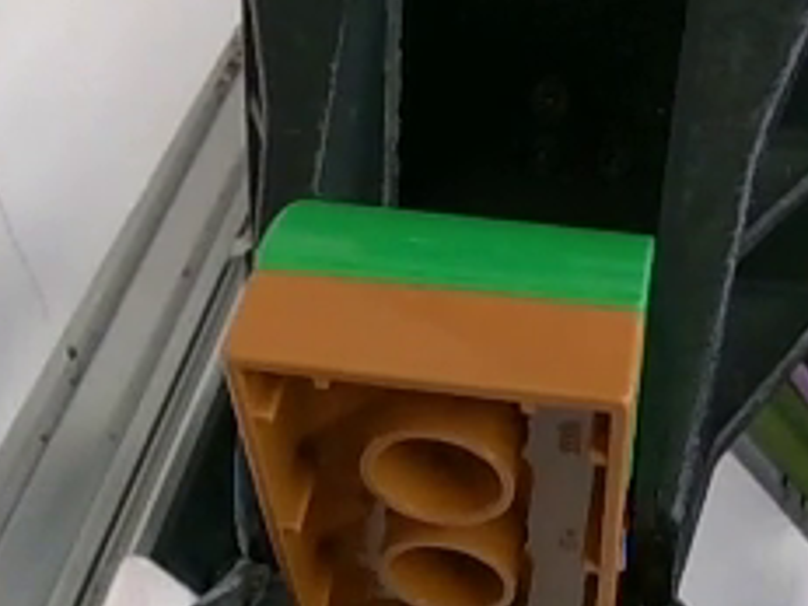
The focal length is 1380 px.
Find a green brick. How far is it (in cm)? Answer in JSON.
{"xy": [407, 246], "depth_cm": 11.5}
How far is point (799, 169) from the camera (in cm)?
17.5
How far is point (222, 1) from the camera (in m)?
0.752
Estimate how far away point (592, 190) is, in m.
0.194
